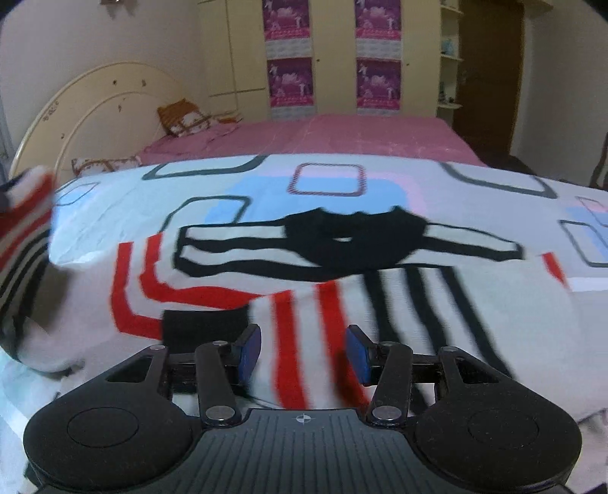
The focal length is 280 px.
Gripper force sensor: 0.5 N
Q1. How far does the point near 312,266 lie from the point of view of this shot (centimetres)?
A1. 25.7

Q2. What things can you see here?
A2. Striped garment, gripper, patterned cloth, bed, headboard, cushion, posters, cupboards, shelves, door

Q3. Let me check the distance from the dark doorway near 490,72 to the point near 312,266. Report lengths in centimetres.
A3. 329.7

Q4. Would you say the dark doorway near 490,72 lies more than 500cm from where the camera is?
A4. no

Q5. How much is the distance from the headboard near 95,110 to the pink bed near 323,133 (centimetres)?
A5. 123.1

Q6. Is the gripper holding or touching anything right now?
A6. Nothing is held between its fingers, though it's hard to tell whether they touch the striped garment behind them.

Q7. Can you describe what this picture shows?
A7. A black two-fingered gripper is in front of a striped long-sleeved garment lying on a patterned surface, with a bed and cupboards in the room behind.

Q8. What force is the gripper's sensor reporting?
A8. 0.5 N

